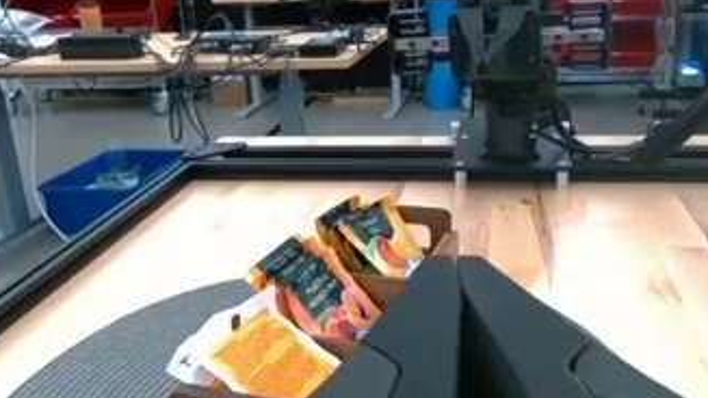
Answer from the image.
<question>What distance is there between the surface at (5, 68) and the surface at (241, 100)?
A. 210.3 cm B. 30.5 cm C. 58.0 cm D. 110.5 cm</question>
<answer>A</answer>
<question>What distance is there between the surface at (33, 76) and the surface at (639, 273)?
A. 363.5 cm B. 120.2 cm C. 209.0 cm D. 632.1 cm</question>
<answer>C</answer>
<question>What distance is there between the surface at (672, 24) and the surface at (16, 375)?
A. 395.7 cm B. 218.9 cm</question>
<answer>A</answer>
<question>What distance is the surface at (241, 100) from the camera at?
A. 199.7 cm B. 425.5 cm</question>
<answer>B</answer>
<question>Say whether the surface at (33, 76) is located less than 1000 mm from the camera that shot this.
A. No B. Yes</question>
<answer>A</answer>
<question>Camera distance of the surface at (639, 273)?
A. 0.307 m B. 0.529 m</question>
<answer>B</answer>
